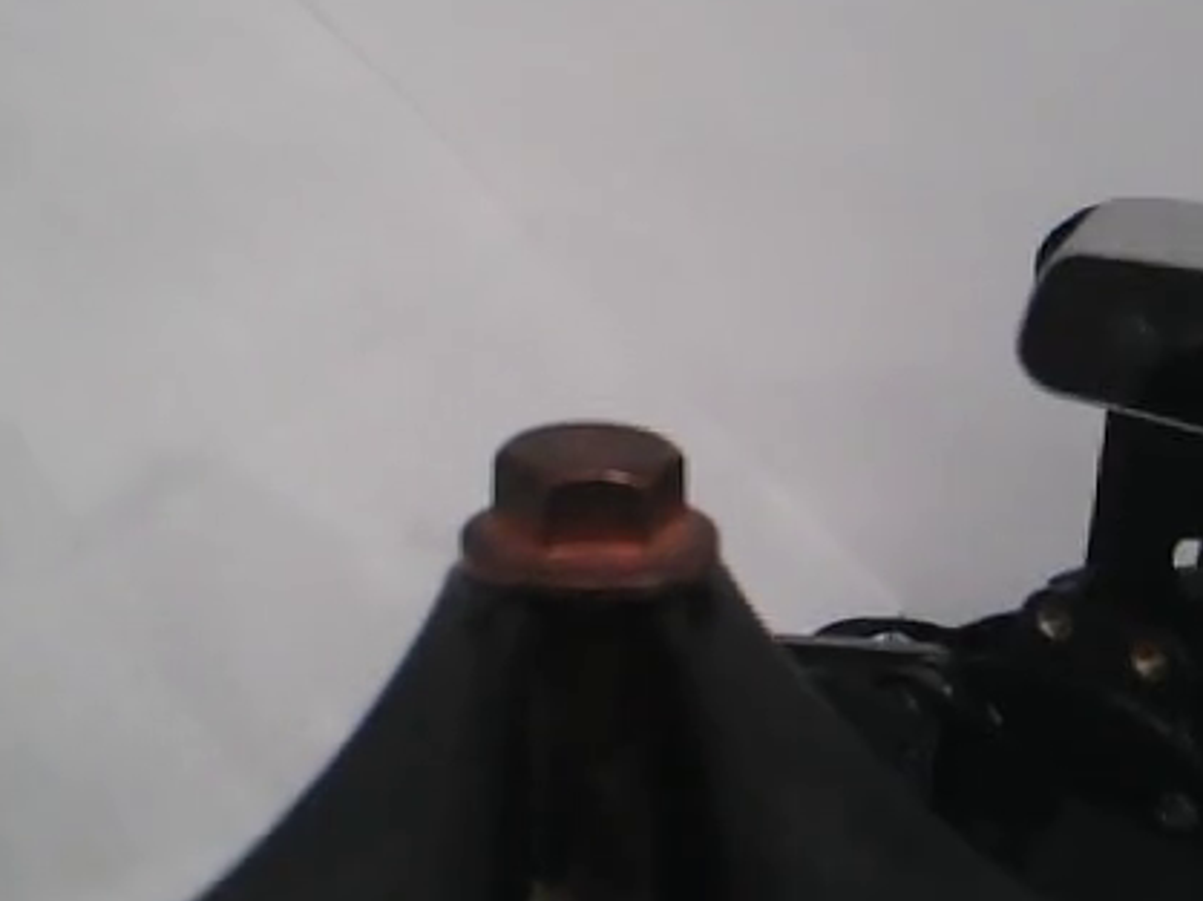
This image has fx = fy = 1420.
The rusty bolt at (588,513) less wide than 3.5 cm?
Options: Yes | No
Yes
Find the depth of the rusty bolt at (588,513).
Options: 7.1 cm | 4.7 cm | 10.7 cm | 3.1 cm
10.7 cm
